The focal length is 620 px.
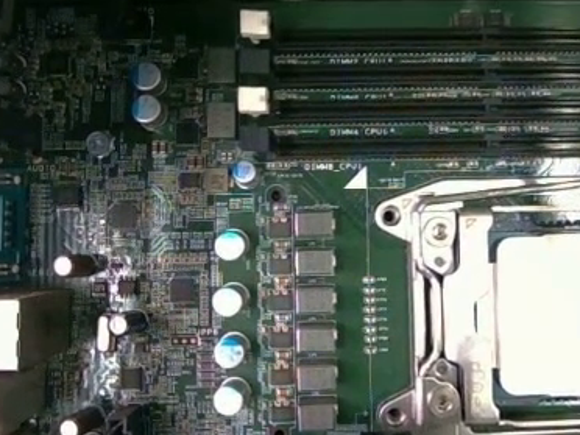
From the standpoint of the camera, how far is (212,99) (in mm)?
177

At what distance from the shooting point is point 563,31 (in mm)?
169

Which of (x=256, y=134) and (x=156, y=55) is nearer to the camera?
(x=256, y=134)

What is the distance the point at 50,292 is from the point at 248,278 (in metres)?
0.05

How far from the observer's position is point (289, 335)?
6.81 inches

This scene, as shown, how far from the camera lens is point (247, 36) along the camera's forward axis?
161mm

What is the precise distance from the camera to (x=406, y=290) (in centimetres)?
17.2

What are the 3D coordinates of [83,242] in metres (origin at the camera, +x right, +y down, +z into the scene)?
(-0.057, 0.007, 0.179)

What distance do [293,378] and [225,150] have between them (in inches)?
2.61

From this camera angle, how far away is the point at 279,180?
0.17 meters

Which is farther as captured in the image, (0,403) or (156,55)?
(156,55)

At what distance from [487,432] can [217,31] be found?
13.6cm

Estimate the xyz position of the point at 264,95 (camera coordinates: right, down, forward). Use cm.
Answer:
(-0.6, -3.1, 15.7)

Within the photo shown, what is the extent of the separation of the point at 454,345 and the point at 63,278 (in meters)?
0.11

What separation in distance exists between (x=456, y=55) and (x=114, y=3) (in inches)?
3.65

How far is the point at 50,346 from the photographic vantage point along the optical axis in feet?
0.55

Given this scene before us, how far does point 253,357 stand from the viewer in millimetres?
175

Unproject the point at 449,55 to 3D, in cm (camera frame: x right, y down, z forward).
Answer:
(4.6, -4.6, 17.1)

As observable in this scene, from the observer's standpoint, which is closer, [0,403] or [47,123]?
[0,403]

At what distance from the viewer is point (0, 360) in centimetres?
15.0

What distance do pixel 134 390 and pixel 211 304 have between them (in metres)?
0.03
